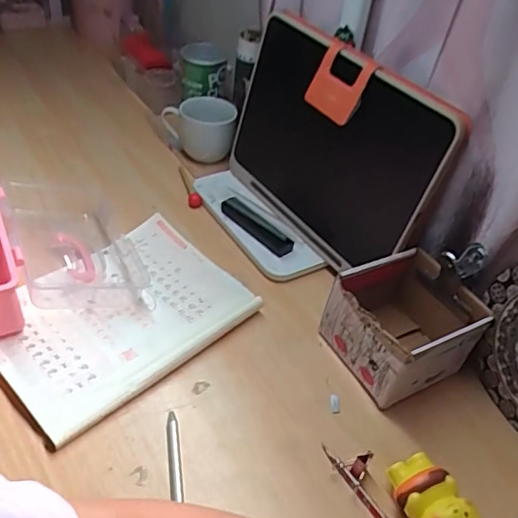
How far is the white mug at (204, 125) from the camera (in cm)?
77.4
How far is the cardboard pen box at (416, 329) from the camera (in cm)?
52.5
